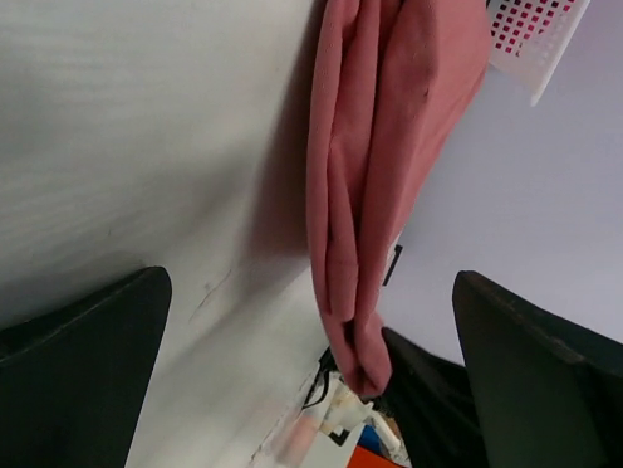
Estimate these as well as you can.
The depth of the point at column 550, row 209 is 837 mm.
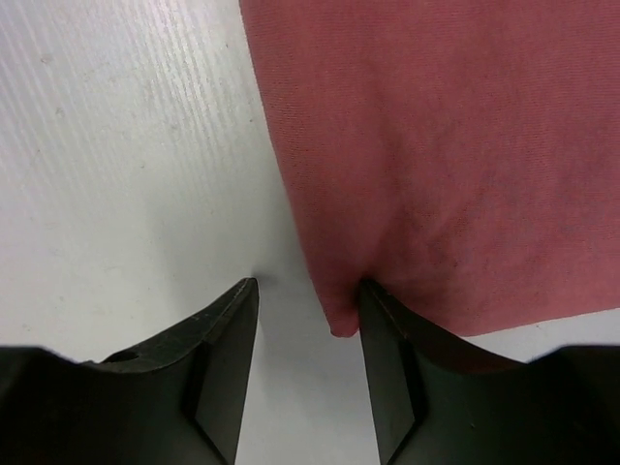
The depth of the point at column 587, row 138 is 122 mm.
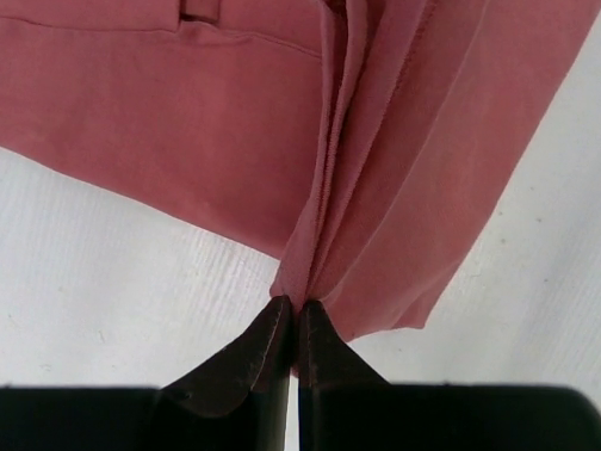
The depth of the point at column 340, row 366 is 90 mm.
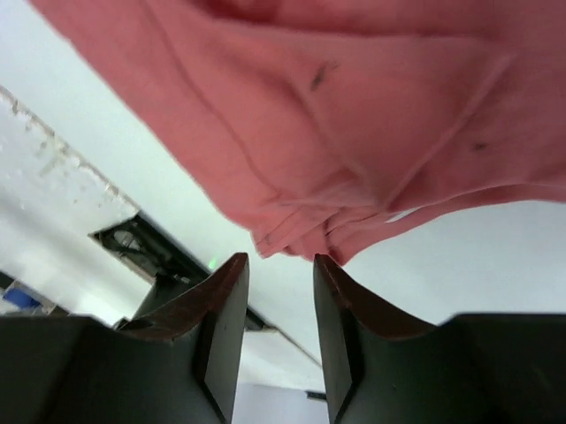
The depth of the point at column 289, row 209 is 213 mm.
